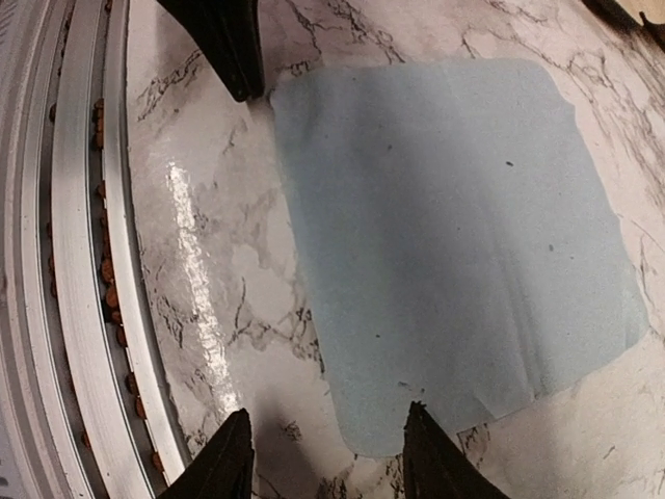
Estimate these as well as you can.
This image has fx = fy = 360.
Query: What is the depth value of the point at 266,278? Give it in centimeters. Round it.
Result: Approximately 11 centimeters
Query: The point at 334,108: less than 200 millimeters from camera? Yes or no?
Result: Yes
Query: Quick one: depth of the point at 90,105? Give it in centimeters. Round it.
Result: Approximately 13 centimeters
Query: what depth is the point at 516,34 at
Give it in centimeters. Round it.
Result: Approximately 14 centimeters
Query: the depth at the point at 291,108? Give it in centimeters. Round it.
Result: Approximately 13 centimeters
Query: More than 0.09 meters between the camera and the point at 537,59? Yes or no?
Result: Yes
